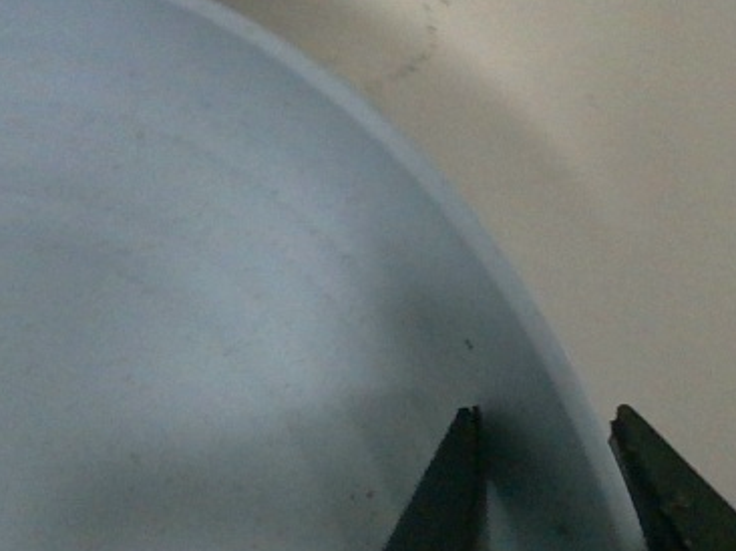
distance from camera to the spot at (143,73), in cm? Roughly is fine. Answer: I'd estimate 11 cm.
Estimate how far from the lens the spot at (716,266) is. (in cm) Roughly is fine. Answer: Approximately 11 cm.
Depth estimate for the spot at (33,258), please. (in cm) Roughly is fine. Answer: Its depth is about 12 cm.
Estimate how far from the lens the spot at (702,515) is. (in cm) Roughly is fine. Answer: About 7 cm from the camera.
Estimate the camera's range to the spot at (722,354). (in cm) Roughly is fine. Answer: Somewhere near 11 cm.
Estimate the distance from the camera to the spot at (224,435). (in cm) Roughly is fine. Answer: Roughly 11 cm.
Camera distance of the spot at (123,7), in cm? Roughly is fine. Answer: Depth: 10 cm.
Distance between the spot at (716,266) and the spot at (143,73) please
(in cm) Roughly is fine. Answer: 9 cm or so.
